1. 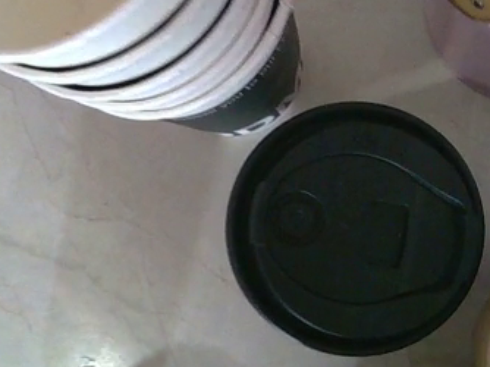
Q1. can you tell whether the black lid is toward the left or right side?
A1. Right.

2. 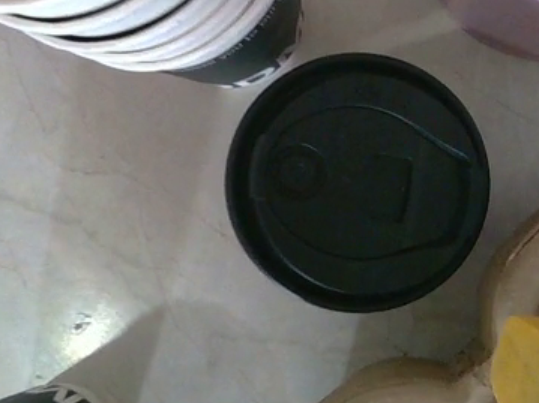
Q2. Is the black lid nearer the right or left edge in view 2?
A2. Right.

